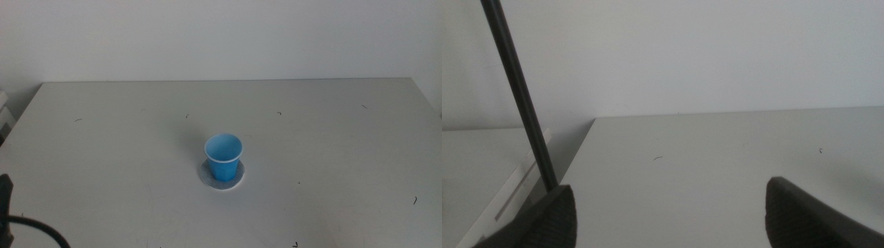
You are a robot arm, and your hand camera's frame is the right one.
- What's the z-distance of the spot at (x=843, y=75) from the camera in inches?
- 23.7 in
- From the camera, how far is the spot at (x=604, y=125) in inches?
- 25.8 in
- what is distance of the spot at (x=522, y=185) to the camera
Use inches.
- 21.4 in
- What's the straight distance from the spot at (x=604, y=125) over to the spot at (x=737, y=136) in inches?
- 10.9 in
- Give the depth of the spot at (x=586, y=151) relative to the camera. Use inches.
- 22.3 in
